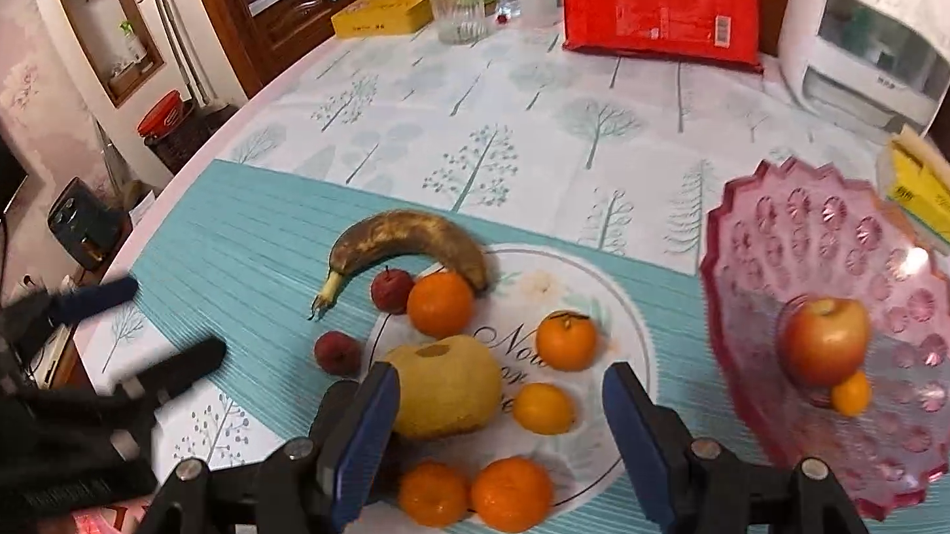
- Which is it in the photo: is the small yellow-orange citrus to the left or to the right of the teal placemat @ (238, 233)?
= right
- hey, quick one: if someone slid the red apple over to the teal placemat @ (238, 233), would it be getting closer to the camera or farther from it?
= farther
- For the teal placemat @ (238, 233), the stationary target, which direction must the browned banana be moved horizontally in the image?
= left
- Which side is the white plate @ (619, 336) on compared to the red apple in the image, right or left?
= left
